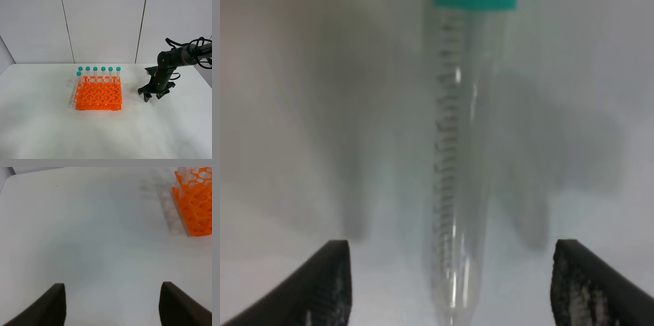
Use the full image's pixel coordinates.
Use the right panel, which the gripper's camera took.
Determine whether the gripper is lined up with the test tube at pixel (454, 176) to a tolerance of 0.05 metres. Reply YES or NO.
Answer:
YES
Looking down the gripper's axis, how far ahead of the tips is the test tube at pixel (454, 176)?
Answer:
0.017 metres
